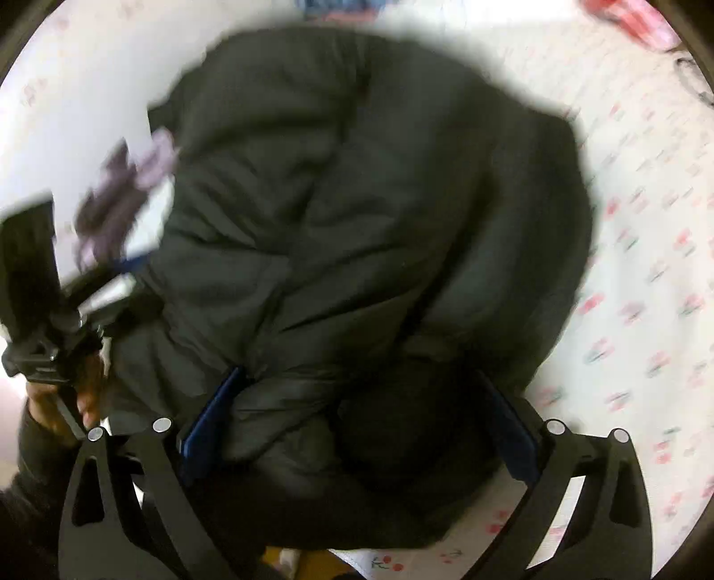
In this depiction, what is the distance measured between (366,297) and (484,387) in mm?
55

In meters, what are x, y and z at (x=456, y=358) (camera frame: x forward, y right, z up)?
(0.105, 0.041, -0.029)

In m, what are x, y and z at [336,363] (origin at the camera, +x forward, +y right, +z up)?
(0.092, -0.006, -0.026)

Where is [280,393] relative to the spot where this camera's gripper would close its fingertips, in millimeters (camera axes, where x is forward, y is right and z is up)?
(-42, -27, 1)

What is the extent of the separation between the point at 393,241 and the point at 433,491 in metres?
0.094

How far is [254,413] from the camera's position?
0.278ft

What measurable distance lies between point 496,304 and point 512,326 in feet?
0.041

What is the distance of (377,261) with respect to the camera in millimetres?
92

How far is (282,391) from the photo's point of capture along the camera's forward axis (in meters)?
0.087

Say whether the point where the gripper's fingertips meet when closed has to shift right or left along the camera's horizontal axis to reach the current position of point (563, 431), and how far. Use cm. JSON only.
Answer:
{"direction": "right", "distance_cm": 6.1}

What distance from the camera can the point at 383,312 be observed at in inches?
3.65

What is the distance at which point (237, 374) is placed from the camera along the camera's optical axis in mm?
99

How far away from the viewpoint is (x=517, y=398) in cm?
7.9

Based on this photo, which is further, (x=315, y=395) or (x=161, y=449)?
(x=315, y=395)

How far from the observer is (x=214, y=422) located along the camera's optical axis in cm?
7.6

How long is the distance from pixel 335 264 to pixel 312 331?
0.025 m

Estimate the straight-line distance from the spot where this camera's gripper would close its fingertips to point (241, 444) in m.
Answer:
0.067

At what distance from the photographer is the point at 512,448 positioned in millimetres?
67

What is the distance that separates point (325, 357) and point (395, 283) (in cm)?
3.5

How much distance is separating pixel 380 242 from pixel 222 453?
3.70 inches

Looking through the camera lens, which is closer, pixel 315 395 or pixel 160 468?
pixel 160 468

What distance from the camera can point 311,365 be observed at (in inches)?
3.60

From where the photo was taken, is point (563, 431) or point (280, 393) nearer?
point (563, 431)

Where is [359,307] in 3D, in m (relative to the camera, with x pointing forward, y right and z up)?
(0.093, 0.001, -0.006)
